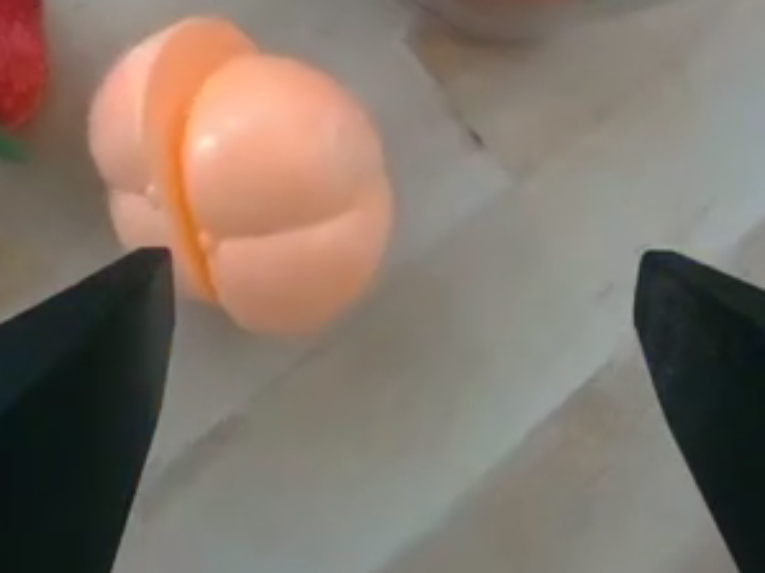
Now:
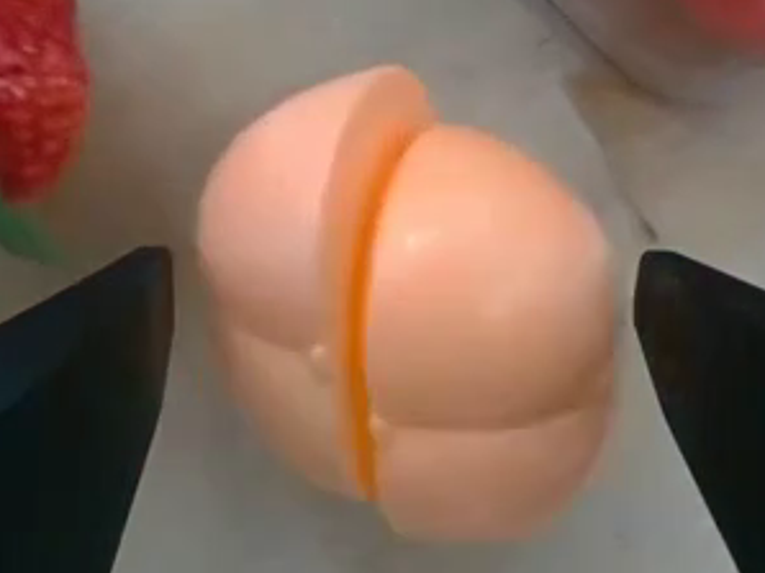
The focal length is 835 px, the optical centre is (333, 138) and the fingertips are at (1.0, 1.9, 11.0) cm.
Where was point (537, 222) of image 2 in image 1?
[299, 103]
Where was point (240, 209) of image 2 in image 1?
[106, 115]
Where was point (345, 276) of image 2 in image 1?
[167, 146]
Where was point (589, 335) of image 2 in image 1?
[342, 168]
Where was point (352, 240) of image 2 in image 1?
[171, 124]
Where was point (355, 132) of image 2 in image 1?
[167, 57]
